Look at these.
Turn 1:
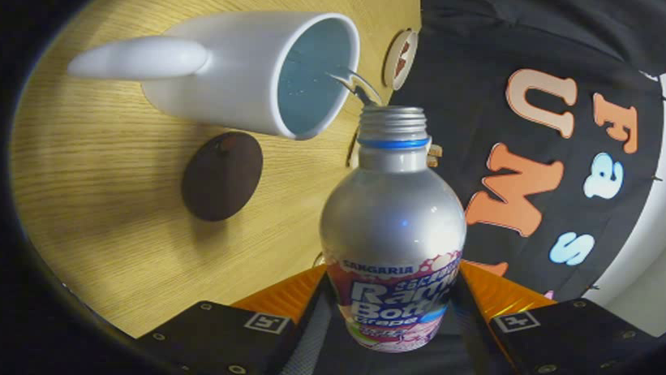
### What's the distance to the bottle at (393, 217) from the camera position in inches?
3.6 inches.

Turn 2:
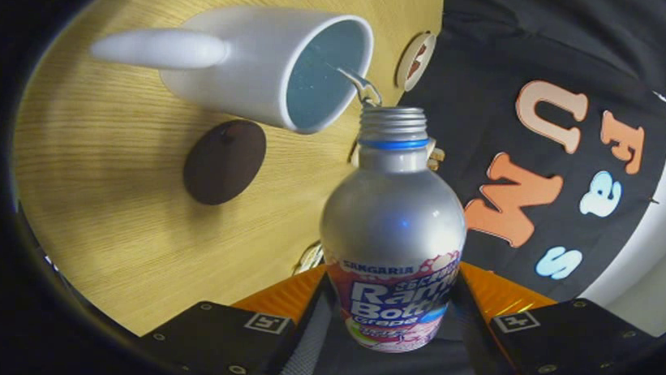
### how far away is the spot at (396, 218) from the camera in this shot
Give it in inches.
3.6 inches.

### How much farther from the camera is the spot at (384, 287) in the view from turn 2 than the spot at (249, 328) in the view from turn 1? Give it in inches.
0.9 inches.

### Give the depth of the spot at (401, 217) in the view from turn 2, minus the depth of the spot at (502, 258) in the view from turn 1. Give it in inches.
-24.6 inches.

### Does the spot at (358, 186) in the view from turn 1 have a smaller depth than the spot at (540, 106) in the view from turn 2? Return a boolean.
True

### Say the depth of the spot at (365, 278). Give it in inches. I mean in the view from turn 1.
4.0 inches.

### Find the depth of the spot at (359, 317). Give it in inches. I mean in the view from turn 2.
4.6 inches.

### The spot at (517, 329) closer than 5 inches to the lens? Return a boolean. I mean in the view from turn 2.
True

